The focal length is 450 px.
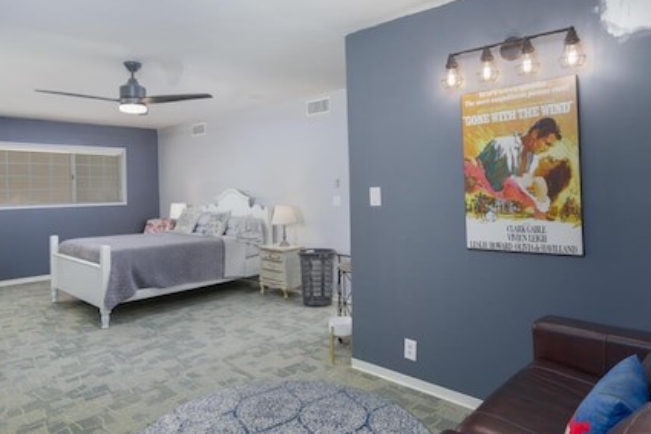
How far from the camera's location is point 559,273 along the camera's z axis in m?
2.39

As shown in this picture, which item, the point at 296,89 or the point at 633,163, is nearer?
the point at 633,163

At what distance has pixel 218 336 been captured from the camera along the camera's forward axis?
4.02m

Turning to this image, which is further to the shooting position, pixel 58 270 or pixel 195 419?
pixel 58 270

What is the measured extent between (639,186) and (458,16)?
51.8 inches

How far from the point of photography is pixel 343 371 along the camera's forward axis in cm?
324

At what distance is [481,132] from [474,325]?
1108 mm

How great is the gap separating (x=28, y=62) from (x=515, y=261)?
12.9ft

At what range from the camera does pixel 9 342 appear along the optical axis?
383 cm

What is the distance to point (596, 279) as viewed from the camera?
7.50ft

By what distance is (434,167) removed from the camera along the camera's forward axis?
109 inches

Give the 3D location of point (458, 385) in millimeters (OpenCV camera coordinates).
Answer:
(783, 993, 2773)

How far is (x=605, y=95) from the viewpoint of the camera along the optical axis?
218cm

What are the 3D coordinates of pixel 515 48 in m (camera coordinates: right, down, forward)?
(1.00, -0.90, 2.40)

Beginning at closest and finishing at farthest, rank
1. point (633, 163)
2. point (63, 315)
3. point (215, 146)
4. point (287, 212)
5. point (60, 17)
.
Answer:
point (633, 163)
point (60, 17)
point (63, 315)
point (287, 212)
point (215, 146)

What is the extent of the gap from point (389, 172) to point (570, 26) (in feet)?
4.14

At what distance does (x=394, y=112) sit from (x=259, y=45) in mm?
1241

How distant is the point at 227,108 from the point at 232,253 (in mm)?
1975

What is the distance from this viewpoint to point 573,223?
231 cm

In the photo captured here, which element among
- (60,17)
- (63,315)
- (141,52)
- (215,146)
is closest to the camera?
(60,17)

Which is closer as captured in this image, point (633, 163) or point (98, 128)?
point (633, 163)

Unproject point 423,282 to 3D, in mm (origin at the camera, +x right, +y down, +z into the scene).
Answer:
(606, 406, 2882)

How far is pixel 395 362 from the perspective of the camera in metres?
3.07
